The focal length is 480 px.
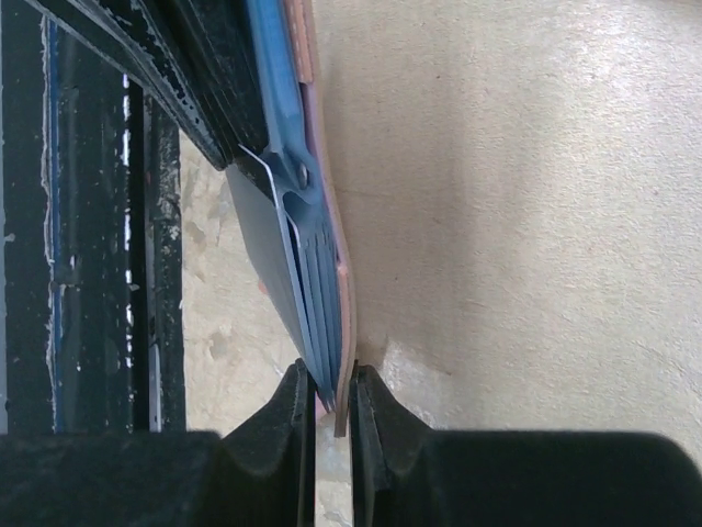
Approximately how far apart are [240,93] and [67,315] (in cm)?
22.7

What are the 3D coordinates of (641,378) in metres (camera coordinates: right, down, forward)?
(0.094, 0.037, 0.154)

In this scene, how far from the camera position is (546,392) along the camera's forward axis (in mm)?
167

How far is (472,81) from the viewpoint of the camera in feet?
0.580

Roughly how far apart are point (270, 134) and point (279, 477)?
0.229 feet

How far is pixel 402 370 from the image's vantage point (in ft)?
0.624

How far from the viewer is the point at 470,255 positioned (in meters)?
0.178

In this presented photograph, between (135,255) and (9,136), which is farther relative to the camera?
(9,136)

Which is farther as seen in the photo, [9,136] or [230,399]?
[9,136]

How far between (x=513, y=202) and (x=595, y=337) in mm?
53

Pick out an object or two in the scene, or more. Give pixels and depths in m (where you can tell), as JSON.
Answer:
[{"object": "dark flat panel", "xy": [258, 236]}, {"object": "leather", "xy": [344, 296], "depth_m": 0.117}]

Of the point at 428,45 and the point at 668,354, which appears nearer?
the point at 668,354

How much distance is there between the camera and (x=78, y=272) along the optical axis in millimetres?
272

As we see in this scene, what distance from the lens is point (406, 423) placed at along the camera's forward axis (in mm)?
91

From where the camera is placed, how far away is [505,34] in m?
0.171

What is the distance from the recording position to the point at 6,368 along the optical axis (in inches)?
11.84

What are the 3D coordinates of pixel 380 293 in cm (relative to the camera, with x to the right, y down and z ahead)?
(1.2, 1.2, 19.4)

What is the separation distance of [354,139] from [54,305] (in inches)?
8.31
